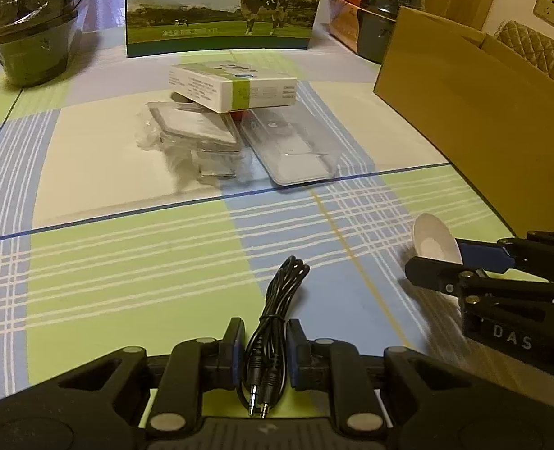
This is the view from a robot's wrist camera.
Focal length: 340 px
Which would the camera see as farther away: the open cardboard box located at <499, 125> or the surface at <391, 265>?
the open cardboard box located at <499, 125>
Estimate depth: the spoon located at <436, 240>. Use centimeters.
20.7 cm
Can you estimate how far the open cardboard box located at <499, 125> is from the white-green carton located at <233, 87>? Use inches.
9.7 in
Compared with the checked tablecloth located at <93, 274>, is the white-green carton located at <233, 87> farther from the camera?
yes
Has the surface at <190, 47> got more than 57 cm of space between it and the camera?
no
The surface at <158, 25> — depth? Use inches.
14.3 in
